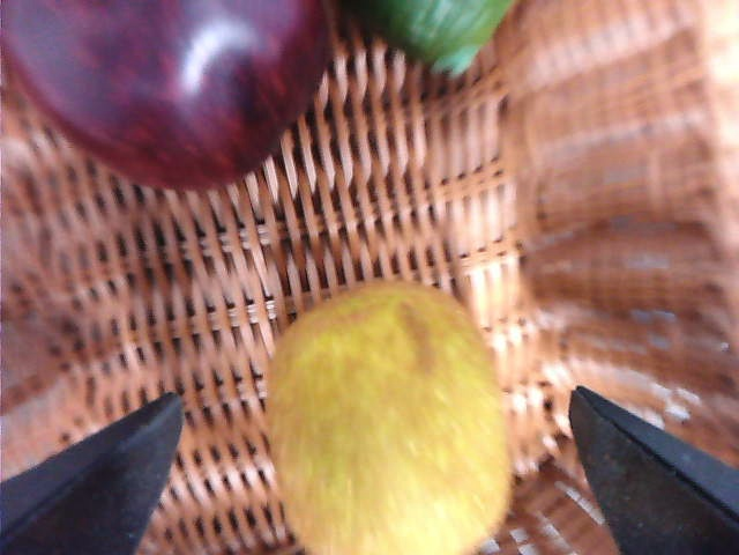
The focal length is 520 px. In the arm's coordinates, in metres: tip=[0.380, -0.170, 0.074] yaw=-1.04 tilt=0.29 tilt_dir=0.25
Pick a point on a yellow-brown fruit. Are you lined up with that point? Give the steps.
Yellow-brown fruit: at (386, 422)
Where the gripper would land: (382, 404)
Error right in the picture ≈ -0.001 m
Error up in the picture ≈ 0.001 m
Picture right, in the arm's axes = (cos(yaw), sin(yaw)) = (cos(-1.04), sin(-1.04)) = (0.506, -0.862)
Picture up, in the arm's axes = (-sin(yaw), cos(yaw)) = (0.862, 0.506)
Move = error right * picture right + error up * picture up = -0.001 * (0.506, -0.862) + 0.001 * (0.862, 0.506) = (0.000, 0.001) m
Target = tip + move = (0.380, -0.170) + (0.000, 0.001) = (0.380, -0.169) m
Length of the move = sqrt(0.000^2 + 0.001^2) = 0.001 m
Lined up (within 0.02 m)? 0.001 < 0.02, so yes
